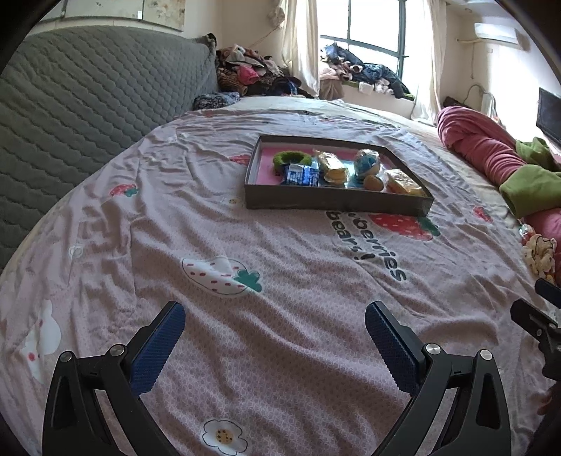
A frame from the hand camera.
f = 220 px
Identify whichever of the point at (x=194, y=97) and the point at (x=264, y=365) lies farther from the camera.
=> The point at (x=194, y=97).
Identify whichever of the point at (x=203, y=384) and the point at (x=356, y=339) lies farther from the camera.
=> The point at (x=356, y=339).
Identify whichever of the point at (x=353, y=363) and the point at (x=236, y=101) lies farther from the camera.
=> The point at (x=236, y=101).
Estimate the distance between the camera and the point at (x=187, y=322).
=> 0.157 metres.
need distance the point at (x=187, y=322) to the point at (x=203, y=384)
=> 0.054 metres.
